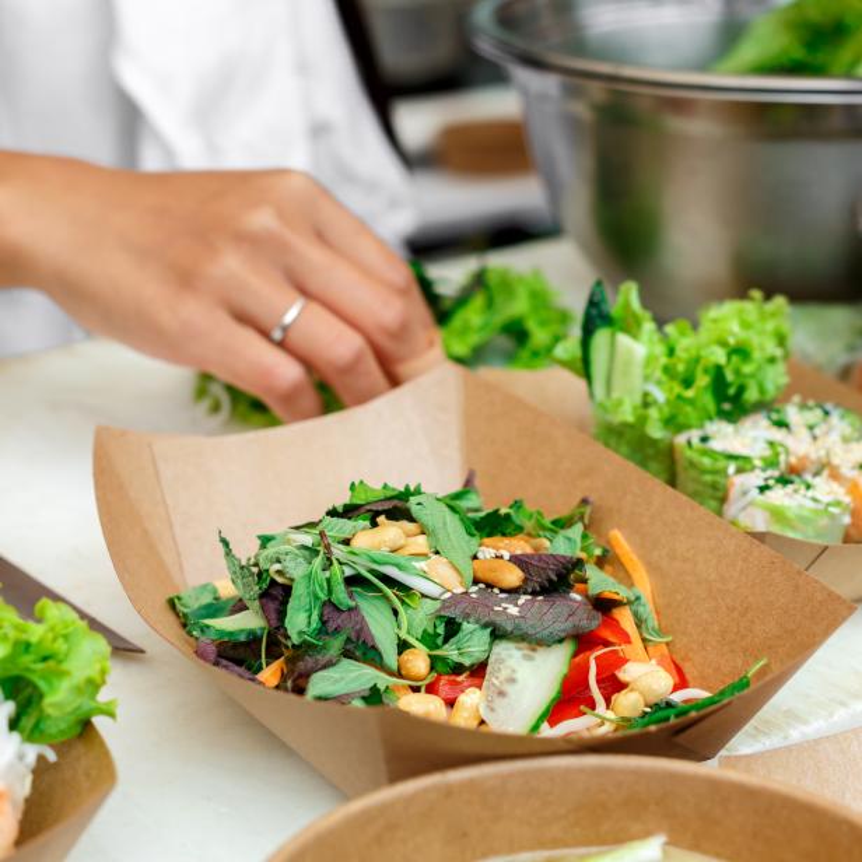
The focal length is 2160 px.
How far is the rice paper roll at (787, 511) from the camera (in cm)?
68.7
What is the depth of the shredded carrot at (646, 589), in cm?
69.0
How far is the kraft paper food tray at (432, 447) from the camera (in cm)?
70.3
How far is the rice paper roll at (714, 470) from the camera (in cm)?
72.4
